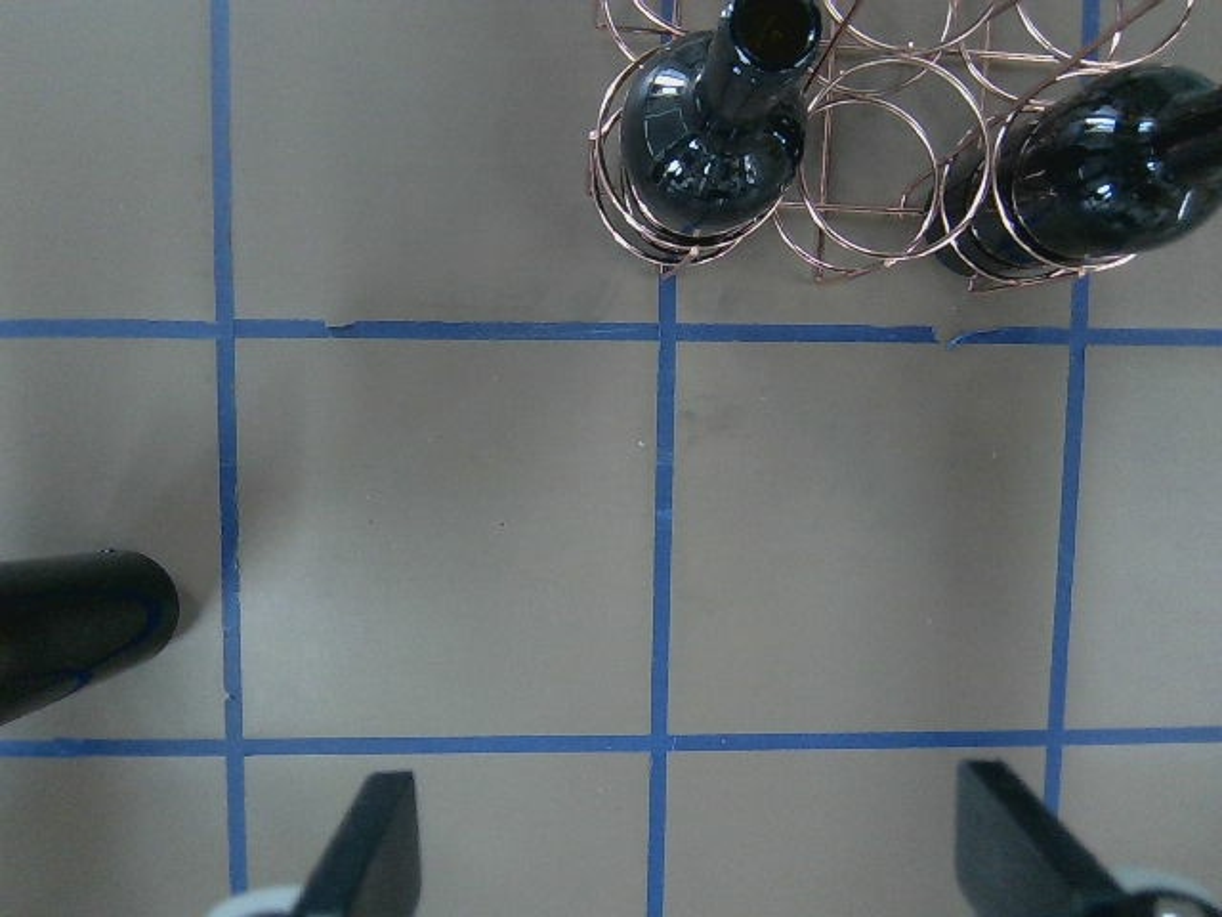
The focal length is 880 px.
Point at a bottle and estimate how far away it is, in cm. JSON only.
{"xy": [715, 109], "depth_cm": 28.6}
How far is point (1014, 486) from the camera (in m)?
0.512
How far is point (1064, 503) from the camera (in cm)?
51.4
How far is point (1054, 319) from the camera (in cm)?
50.4
